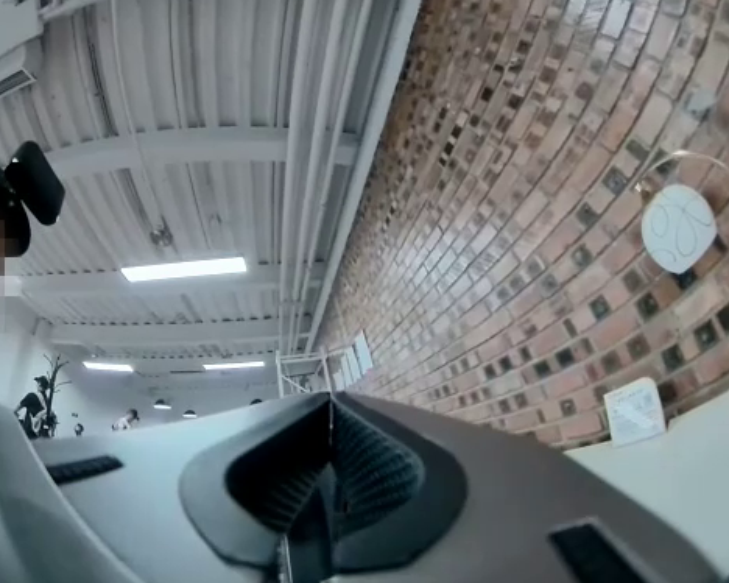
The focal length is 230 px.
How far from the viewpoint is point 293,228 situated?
197.0cm

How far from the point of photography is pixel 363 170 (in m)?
1.516

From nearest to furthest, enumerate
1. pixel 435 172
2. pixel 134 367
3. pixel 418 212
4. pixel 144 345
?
pixel 435 172 < pixel 418 212 < pixel 144 345 < pixel 134 367

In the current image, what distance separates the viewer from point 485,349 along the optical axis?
771mm

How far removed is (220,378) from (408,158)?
5.301m

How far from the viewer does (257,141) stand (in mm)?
1329

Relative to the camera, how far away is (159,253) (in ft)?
6.702

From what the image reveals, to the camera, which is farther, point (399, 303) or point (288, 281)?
point (288, 281)

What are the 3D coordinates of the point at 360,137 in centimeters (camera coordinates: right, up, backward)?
(-0.1, 122.9, -166.6)

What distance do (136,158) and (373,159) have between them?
173.5cm

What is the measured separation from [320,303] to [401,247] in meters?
2.050

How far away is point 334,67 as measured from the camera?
94.5cm

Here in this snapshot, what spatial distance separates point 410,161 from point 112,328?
16.728ft

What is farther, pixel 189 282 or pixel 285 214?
pixel 189 282

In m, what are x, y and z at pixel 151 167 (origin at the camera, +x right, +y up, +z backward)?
(-1.733, 1.008, -1.302)

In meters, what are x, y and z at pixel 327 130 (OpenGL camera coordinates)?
(-0.214, 1.053, -1.317)

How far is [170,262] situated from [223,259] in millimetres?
487

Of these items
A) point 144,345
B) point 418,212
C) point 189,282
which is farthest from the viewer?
point 144,345

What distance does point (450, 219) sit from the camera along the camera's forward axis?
0.862 meters

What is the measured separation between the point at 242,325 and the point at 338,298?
2393 millimetres

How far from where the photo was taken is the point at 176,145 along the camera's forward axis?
111.8 centimetres

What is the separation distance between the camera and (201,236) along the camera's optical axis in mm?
2077
